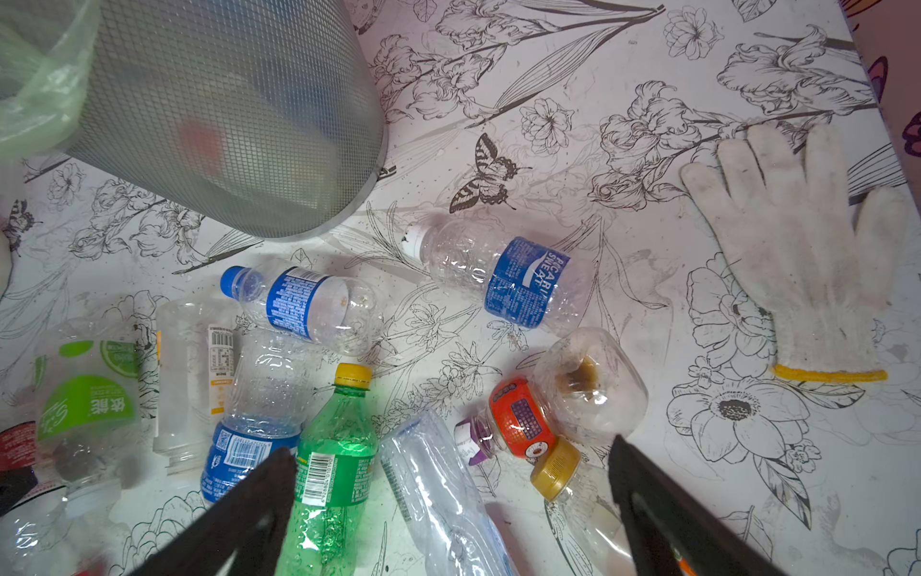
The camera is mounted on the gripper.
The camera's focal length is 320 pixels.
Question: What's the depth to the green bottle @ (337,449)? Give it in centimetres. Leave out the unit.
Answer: 24.3

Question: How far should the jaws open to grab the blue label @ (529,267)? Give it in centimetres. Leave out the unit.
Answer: 4.5

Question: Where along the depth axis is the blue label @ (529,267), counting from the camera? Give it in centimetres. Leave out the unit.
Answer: 24.6

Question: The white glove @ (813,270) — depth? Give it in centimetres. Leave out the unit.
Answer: 27.0

